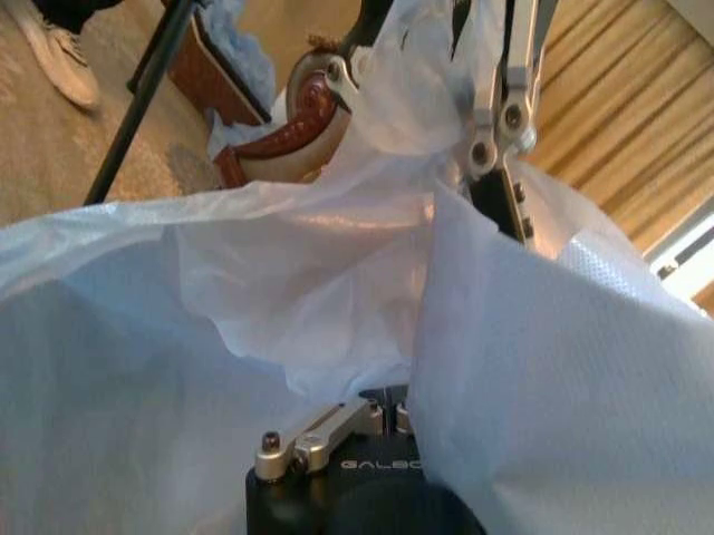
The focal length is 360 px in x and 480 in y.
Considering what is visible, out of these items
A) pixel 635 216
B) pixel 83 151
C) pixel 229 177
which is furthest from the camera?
pixel 635 216

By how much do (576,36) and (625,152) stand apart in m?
0.705

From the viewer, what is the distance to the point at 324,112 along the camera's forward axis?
3.679 feet

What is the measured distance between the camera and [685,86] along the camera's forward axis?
2.134 meters

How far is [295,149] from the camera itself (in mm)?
1131

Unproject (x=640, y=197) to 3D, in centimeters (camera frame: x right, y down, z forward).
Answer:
(164.4, -34.0, 210.8)

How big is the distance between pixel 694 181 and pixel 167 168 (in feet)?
8.717

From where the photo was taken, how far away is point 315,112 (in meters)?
1.122

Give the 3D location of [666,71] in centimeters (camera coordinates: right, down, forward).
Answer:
(185.6, -92.5, 218.3)

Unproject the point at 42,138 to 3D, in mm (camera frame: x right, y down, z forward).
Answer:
(-645, -208, 732)

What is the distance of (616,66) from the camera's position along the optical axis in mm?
2288

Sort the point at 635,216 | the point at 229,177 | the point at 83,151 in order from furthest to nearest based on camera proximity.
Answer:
the point at 635,216, the point at 229,177, the point at 83,151

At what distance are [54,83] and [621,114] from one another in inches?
108.05

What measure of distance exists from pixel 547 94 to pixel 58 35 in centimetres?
253.1

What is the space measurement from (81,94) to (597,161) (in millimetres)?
2542

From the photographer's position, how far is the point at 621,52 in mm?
2292

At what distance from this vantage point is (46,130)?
74.8 centimetres

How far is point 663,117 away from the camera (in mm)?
2143

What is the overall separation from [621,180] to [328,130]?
1.972 m

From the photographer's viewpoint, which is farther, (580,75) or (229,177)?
(580,75)

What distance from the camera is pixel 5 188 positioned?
61.3cm

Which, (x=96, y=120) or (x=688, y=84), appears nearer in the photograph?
(x=96, y=120)

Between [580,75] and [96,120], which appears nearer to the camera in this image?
[96,120]
